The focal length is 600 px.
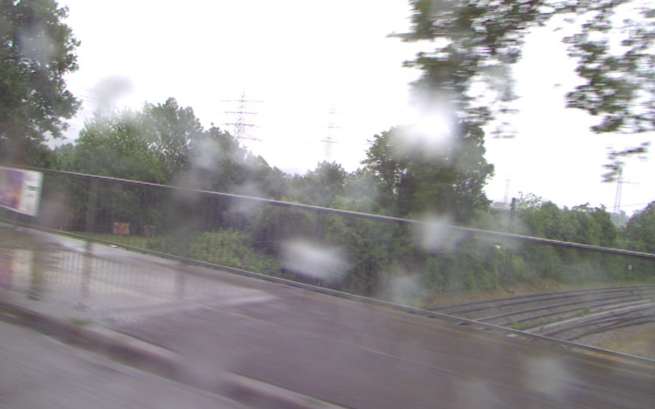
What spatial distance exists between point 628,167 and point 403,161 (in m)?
4.92

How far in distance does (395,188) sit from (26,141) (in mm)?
35832

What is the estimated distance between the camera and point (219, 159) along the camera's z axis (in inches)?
2717

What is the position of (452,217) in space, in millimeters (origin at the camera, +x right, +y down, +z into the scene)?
(14176, 1434, 71509)

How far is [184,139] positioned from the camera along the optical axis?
219 ft

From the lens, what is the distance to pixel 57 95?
3557 centimetres

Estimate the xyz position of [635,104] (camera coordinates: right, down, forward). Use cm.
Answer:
(673, -214, 1406)

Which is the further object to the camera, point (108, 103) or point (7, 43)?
point (108, 103)

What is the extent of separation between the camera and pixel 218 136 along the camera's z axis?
226 ft

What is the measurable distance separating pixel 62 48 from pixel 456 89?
28790 millimetres

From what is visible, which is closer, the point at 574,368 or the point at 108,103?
the point at 574,368

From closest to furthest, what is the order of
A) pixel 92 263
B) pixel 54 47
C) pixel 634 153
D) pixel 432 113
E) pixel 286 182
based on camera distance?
pixel 92 263
pixel 432 113
pixel 634 153
pixel 54 47
pixel 286 182

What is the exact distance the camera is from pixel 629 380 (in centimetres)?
3277

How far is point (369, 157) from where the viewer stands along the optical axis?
59.3 metres

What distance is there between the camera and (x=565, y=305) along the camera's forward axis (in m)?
6.79

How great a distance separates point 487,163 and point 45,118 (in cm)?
5392

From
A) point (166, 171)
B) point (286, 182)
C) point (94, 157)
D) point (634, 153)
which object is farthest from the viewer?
point (286, 182)

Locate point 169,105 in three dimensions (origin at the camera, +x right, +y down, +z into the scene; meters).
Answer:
(-18.06, -10.91, 66.47)

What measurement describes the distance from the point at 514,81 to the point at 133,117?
174ft

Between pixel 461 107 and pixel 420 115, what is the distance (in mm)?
812

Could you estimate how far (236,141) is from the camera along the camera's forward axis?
71.1 metres

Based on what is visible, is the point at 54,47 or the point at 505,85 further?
the point at 54,47

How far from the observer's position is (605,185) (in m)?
12.7
